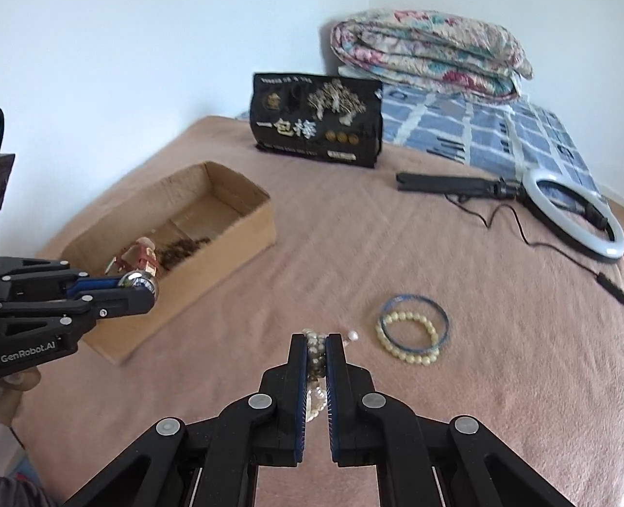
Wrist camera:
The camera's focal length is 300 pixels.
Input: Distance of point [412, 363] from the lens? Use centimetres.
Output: about 24.5 cm
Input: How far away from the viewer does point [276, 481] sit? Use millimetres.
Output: about 179 mm
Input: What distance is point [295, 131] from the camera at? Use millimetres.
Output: about 483 mm
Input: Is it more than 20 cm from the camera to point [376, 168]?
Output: yep
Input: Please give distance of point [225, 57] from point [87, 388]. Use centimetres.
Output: about 77.5 cm
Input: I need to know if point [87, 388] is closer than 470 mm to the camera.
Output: yep
